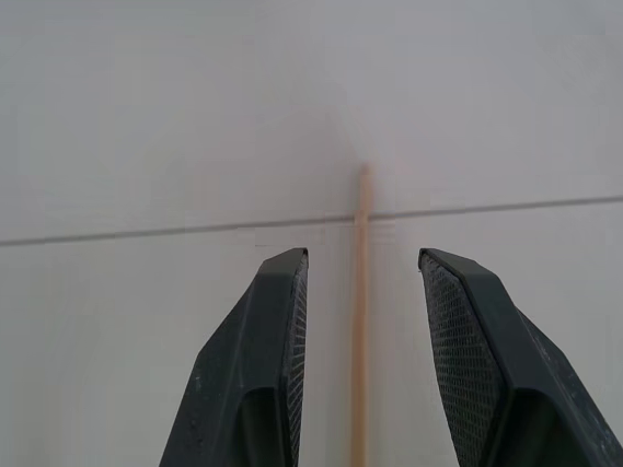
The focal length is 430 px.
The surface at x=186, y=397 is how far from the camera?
6.1 cm
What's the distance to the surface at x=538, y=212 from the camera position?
18.2 cm
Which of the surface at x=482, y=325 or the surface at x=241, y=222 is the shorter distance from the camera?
The surface at x=482, y=325
